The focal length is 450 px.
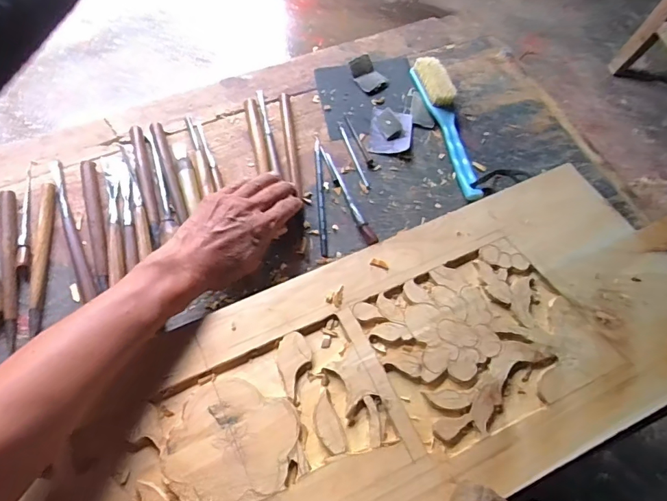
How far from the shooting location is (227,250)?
1.469 ft

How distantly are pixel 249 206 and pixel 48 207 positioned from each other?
0.886ft

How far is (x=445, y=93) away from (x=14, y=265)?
57.8 centimetres

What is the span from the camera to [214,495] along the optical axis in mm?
375

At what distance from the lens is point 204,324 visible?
43.3 centimetres

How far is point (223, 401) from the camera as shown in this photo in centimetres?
40.9

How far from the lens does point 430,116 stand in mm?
630

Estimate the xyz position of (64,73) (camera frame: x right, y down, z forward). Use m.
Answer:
(-0.781, -0.515, 1.230)

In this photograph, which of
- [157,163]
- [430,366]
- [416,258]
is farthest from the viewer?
[157,163]

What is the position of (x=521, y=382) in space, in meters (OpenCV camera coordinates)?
(0.177, 0.125, 0.448)

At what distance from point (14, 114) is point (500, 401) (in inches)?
52.51

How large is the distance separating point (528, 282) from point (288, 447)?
0.293 meters

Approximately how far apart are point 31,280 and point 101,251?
0.265 feet

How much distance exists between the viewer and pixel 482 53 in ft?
2.291

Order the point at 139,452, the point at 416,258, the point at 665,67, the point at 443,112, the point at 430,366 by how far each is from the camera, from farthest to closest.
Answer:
1. the point at 665,67
2. the point at 443,112
3. the point at 416,258
4. the point at 430,366
5. the point at 139,452

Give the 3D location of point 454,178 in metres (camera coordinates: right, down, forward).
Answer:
(0.155, -0.094, 0.603)

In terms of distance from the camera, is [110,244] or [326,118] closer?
[110,244]

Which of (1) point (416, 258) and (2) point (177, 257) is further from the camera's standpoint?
(1) point (416, 258)

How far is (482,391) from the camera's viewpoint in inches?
17.09

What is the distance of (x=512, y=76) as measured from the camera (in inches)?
27.02

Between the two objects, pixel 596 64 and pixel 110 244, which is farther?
pixel 596 64

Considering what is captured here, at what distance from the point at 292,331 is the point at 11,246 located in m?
0.348

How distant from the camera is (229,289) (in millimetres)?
507
